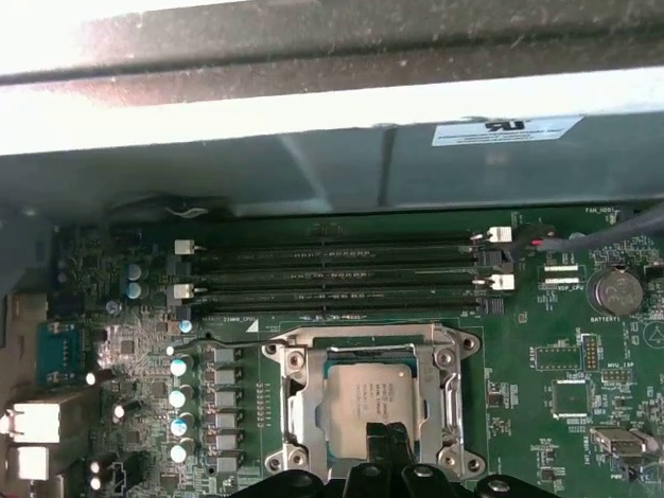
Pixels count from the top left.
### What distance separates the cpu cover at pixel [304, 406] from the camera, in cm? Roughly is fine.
19 centimetres

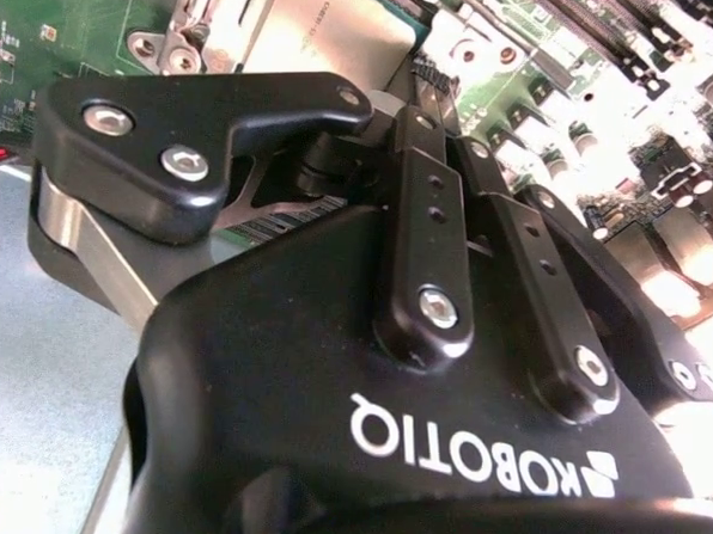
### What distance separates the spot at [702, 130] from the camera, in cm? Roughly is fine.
16 centimetres

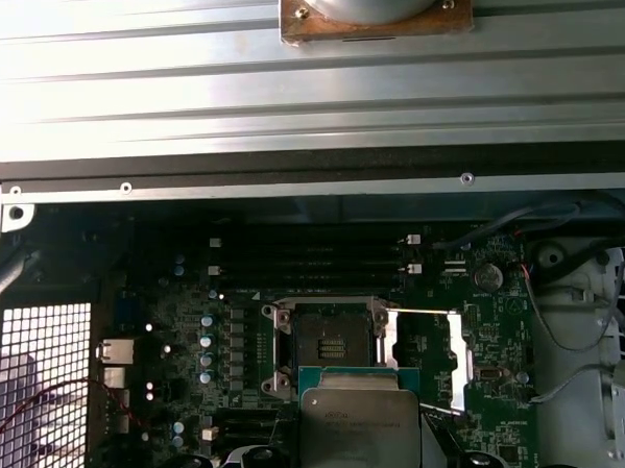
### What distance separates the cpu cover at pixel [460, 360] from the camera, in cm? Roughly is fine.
29 centimetres

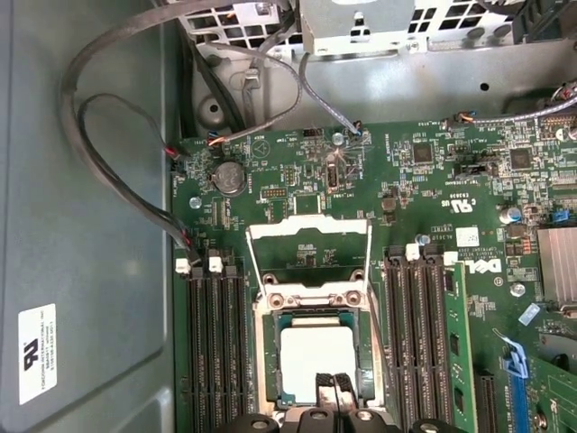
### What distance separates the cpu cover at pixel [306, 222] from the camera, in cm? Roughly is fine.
17 centimetres

